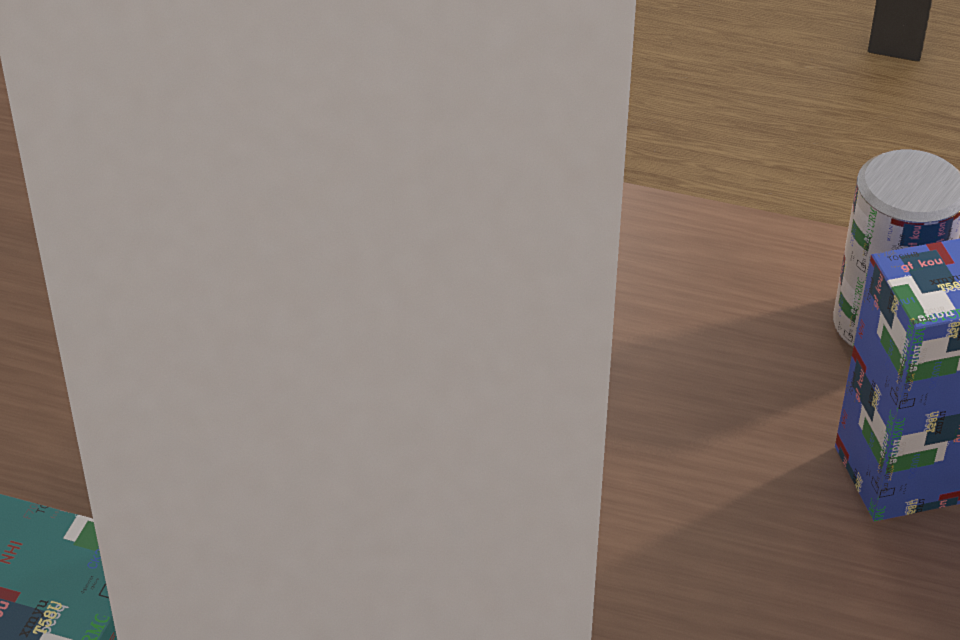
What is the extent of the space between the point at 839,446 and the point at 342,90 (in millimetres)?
637

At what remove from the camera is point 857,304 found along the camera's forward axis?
4.059 feet

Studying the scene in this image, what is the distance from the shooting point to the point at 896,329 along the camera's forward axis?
3.540 feet

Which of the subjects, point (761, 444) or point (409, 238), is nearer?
point (409, 238)

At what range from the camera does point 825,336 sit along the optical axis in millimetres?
1273

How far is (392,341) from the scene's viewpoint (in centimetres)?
71.0

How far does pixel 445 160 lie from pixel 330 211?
0.045 meters

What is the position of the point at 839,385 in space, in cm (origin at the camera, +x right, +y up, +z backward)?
(22.3, -4.1, -124.2)

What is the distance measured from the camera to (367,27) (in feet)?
2.020

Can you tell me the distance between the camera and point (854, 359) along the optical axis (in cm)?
114.7

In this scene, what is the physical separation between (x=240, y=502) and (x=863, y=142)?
221.3cm

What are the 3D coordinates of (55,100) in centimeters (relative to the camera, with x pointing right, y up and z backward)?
(-13.5, 7.0, -63.6)

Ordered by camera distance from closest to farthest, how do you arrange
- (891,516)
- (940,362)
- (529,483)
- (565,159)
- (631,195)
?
(565,159) < (529,483) < (940,362) < (891,516) < (631,195)

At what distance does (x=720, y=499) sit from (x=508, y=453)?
0.447 m

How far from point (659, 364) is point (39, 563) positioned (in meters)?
0.410

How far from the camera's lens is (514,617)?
32.30 inches

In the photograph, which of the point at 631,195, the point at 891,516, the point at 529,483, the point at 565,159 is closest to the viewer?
the point at 565,159

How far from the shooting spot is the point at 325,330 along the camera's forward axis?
0.707 m

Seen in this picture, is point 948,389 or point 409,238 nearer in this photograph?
point 409,238

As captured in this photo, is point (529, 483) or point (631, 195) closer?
point (529, 483)

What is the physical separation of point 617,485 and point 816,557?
12.3 centimetres

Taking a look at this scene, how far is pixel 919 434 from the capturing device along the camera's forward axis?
1.117m

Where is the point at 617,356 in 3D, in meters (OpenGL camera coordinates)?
(0.086, -0.023, -1.260)
